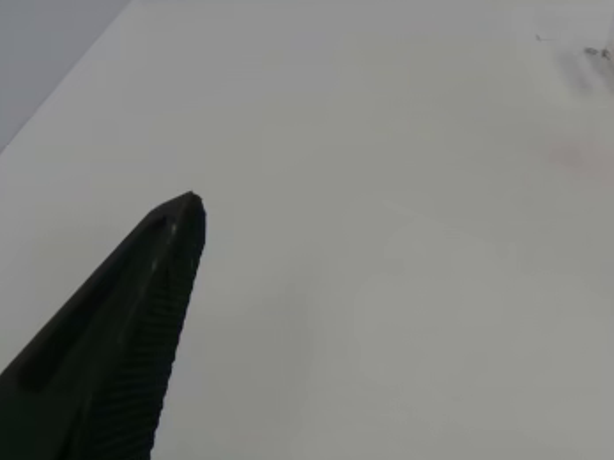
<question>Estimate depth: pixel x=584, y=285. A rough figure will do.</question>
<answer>Depth: 29 centimeters.</answer>
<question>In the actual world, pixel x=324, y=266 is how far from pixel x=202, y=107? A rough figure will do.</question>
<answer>My estimate is 20 centimeters.</answer>
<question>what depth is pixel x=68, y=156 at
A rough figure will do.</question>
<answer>42 centimeters, roughly.</answer>
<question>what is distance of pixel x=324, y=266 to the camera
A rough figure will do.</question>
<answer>That's 32 centimeters.</answer>
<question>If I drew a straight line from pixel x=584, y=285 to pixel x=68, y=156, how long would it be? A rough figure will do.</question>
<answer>They're about 35 centimeters apart.</answer>
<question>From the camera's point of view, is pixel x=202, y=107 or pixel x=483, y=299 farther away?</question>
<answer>Pixel x=202, y=107 is more distant.</answer>
